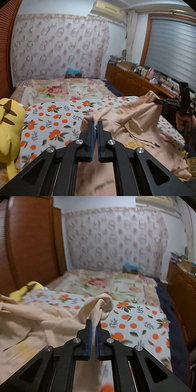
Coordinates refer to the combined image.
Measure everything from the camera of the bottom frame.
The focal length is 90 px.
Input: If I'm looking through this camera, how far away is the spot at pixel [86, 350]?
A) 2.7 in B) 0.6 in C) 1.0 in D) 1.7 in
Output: A)
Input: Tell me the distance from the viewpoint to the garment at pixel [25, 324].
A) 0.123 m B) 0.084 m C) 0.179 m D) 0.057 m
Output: C)
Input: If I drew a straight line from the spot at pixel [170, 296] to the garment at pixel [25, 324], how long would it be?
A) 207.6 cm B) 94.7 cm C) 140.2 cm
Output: A)
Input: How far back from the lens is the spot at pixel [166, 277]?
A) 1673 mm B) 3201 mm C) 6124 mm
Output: A)
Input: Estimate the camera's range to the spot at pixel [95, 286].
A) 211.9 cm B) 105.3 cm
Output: B)
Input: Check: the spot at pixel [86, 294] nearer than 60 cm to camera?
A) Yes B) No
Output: B)
